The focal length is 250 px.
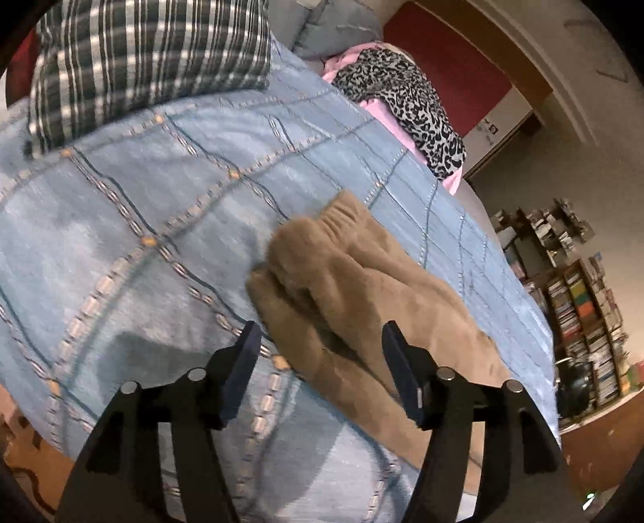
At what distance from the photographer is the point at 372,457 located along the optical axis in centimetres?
15.2

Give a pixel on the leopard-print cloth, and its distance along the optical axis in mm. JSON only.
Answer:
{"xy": [406, 104], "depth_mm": 847}

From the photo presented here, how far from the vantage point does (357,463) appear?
14.4 cm

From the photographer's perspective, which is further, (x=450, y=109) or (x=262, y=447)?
(x=450, y=109)

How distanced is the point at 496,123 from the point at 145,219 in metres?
4.431

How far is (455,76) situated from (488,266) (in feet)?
10.688

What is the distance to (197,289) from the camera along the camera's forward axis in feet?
0.511

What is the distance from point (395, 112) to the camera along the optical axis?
2.797 feet

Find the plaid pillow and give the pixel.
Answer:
(149, 60)

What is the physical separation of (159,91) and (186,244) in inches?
8.62

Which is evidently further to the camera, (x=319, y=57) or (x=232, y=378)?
(x=319, y=57)

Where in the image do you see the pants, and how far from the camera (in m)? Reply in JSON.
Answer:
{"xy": [362, 289], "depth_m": 0.159}

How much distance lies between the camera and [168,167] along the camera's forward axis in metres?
0.191

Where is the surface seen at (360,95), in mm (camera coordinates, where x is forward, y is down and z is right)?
(866, -721, 174)

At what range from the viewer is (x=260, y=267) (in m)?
0.201

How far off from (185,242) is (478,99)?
12.545 feet

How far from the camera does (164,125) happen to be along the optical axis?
20.7cm

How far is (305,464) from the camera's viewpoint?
12.7 cm

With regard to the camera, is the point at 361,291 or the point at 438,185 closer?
the point at 361,291

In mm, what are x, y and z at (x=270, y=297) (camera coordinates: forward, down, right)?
(176, 24, -36)
